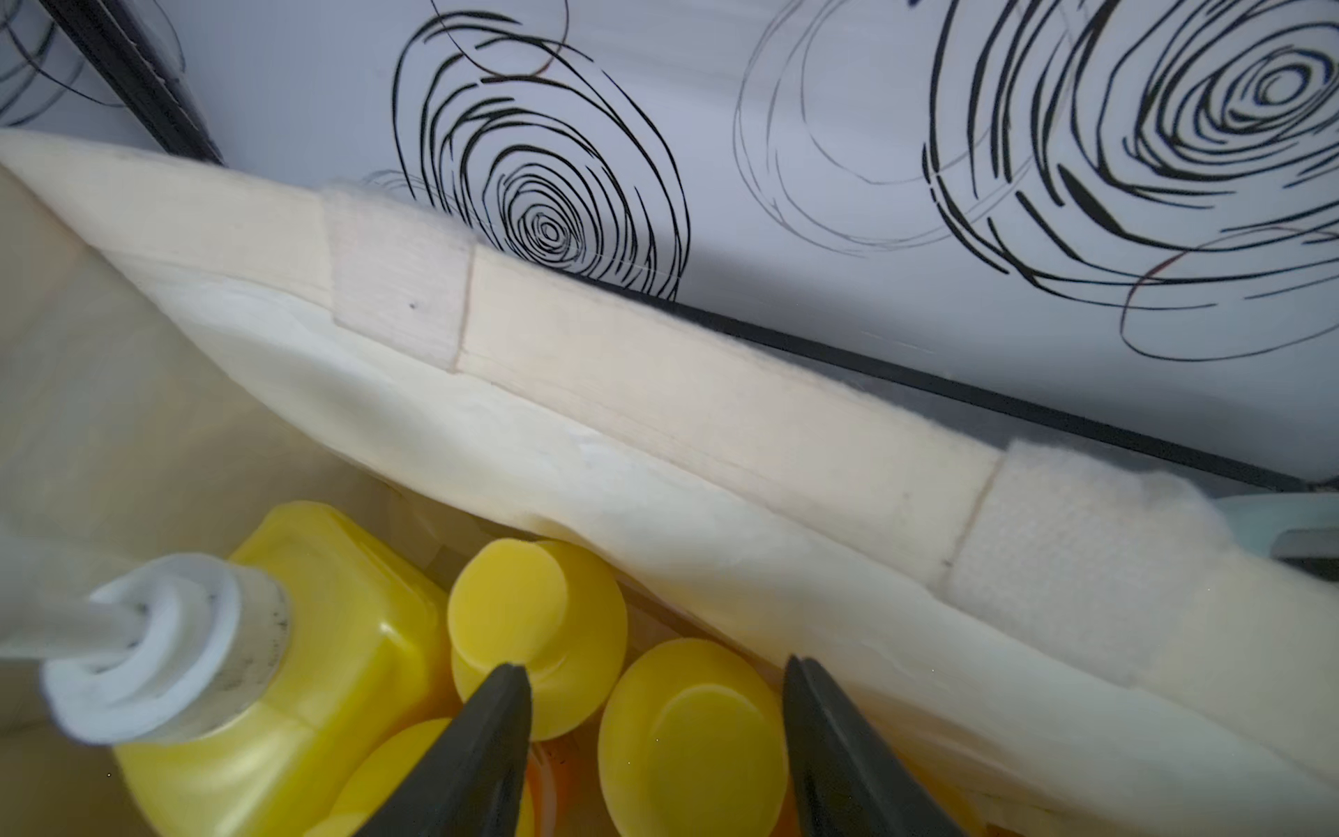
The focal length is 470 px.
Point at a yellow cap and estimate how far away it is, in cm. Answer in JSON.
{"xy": [537, 612], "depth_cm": 10.9}
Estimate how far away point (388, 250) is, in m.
0.115
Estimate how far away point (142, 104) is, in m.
0.486
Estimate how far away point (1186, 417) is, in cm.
40.9
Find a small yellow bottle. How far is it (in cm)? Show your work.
Pixel: (337, 660)
Opposite edges: (172, 555), (348, 779)
Size in pixels = sqrt((348 - 172)**2 + (779 - 555)**2) = 285 px
Real size ~ 6.8 cm
Distance = focal length * real size / size in pixels = 470 * 6.8 / 285 = 11.2 cm
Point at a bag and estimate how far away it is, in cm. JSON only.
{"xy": [1029, 600], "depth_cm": 9.4}
